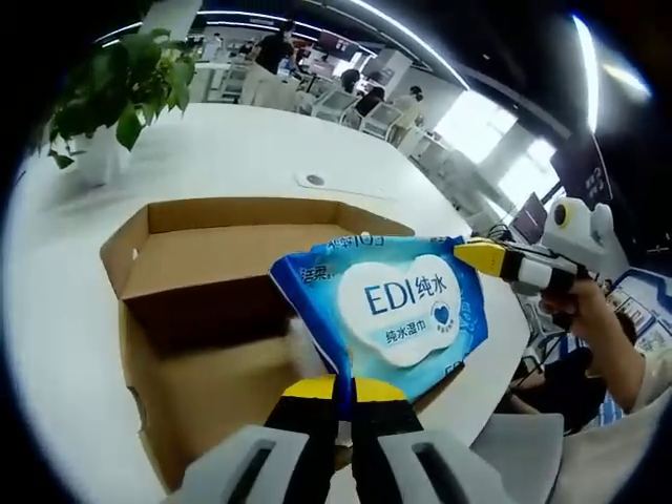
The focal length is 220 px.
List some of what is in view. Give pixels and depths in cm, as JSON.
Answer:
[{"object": "white cloud label", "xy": [394, 315], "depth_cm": 12.9}, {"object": "open brown cardboard shoe box", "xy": [200, 315], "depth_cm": 15.7}]

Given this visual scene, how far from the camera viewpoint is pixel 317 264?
0.387 ft

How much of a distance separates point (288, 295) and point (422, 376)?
0.10m

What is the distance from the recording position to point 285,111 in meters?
0.71

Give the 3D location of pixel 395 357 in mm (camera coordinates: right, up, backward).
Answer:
(29, -49, -120)

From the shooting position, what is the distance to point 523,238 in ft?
2.96

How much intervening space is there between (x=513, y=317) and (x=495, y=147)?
4.48 m

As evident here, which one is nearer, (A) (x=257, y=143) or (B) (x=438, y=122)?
(A) (x=257, y=143)

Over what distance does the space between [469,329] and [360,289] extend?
111 mm

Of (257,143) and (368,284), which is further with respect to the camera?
(257,143)

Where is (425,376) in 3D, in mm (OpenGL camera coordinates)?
(53, -68, -129)

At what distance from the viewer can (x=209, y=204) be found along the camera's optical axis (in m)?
0.23

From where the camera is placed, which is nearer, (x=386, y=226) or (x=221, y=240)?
(x=221, y=240)

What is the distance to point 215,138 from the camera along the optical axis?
0.40 m

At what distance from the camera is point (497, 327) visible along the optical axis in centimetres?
47.0

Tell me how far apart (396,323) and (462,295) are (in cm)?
8.2

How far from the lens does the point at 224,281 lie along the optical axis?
0.15 metres

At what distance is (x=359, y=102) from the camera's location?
7.412 ft
